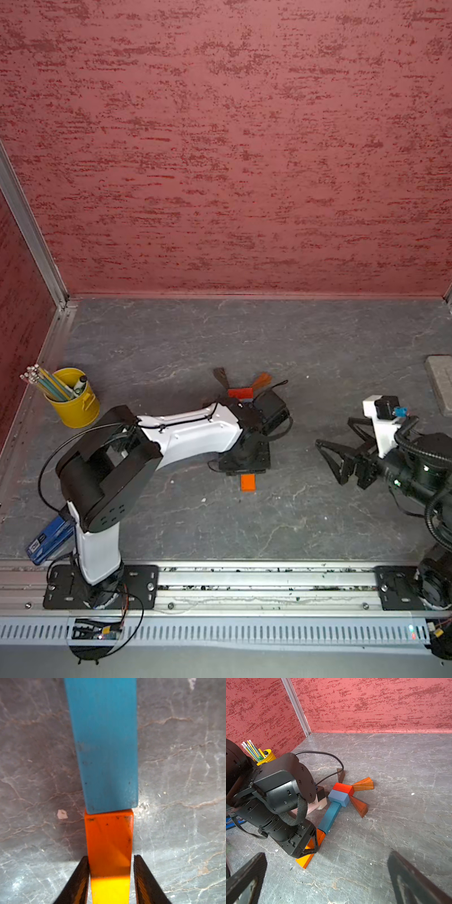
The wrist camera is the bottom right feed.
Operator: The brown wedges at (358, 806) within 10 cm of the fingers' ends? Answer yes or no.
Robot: no
